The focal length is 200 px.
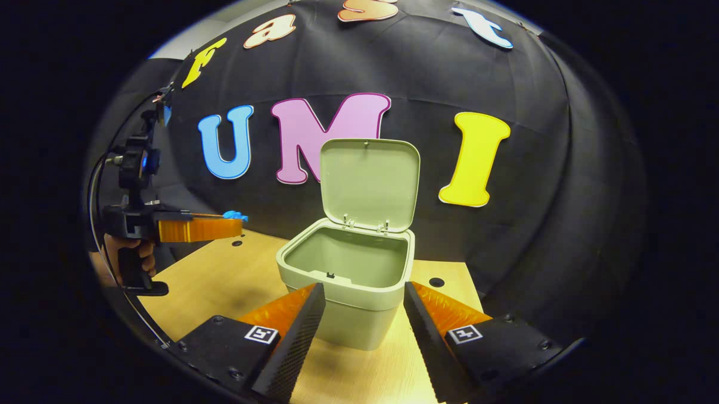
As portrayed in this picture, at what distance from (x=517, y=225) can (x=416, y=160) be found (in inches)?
19.51

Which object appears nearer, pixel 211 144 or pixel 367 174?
pixel 367 174

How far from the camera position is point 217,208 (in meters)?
0.73

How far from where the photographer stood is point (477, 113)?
0.36 m

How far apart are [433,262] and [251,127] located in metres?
0.83

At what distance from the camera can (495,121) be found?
0.36m

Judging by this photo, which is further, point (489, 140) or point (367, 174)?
point (489, 140)

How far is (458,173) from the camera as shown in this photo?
45.8cm

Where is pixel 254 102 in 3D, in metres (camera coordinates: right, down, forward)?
(-0.335, -0.363, 0.462)

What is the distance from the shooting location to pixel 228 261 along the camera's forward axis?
57.0cm

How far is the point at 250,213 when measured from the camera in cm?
70.3

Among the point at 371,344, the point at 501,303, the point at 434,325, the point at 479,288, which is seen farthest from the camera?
the point at 479,288

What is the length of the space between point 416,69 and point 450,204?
0.43m

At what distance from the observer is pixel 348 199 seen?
38.9 centimetres

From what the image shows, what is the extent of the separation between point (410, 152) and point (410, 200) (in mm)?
100

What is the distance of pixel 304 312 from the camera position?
3.73 inches

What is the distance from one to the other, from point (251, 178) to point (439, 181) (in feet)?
2.03

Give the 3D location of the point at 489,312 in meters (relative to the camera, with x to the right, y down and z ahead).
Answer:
(0.540, 0.517, 0.523)

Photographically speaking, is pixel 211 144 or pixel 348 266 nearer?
pixel 348 266

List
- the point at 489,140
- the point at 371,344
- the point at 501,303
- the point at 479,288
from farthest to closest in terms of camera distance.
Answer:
the point at 479,288, the point at 501,303, the point at 489,140, the point at 371,344

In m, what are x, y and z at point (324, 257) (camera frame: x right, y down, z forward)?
(-0.087, 0.155, 0.453)

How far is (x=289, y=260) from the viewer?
302 mm

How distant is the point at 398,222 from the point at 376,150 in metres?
0.16
